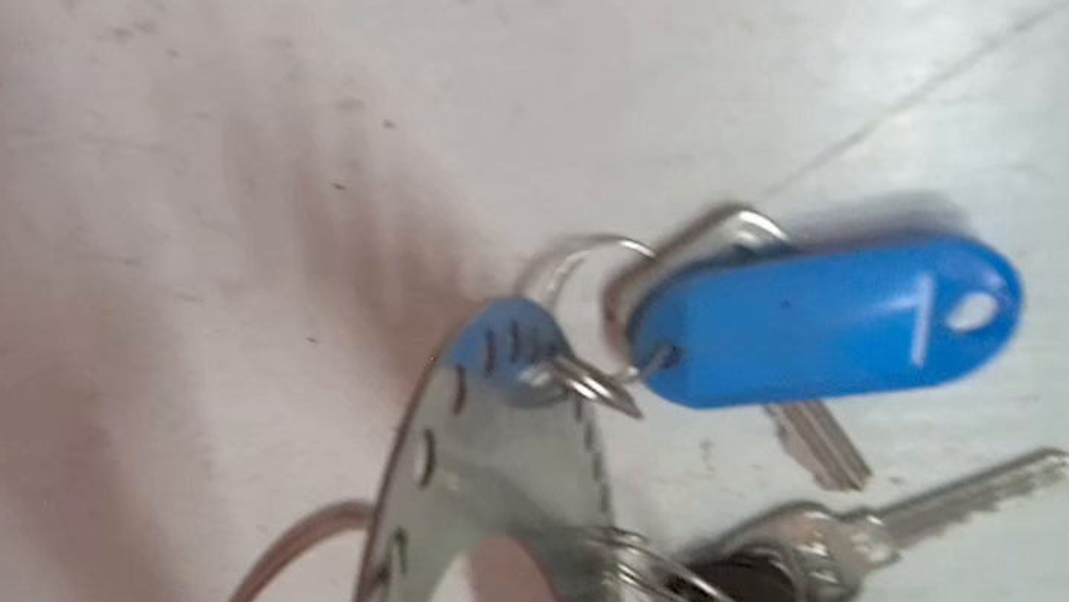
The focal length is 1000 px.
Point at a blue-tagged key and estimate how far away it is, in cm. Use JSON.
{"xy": [908, 312], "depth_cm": 12.8}
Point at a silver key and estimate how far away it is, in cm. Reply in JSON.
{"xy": [838, 547], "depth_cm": 16.3}
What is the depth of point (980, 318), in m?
0.13
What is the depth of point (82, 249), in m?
0.13
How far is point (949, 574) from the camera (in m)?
0.17
